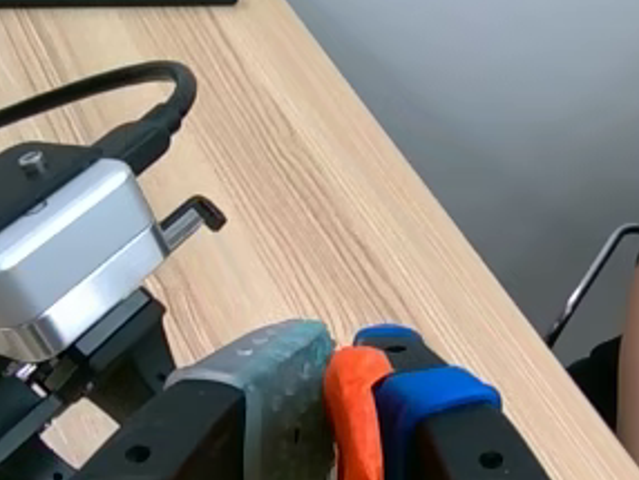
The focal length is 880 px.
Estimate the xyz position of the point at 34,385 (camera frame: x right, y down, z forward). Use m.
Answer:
(-0.079, 0.041, 0.253)

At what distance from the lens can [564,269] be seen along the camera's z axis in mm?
1016

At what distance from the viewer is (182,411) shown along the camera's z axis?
98 mm

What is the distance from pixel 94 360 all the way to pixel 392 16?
688mm

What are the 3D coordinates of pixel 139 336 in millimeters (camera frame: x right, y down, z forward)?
(-52, 28, 260)

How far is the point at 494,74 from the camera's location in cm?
88.7

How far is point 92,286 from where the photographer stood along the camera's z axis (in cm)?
19.4

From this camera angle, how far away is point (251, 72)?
27.78 inches

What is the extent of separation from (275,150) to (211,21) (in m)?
0.159

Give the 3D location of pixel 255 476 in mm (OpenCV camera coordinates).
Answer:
(-8, 29, 106)

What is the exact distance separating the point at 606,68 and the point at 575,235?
0.210m

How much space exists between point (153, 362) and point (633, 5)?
2.246 ft

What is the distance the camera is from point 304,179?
629 millimetres

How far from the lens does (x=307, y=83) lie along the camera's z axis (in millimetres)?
713

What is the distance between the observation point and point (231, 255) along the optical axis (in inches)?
22.13

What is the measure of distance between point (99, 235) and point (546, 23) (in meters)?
0.726

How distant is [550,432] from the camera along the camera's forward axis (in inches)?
20.16
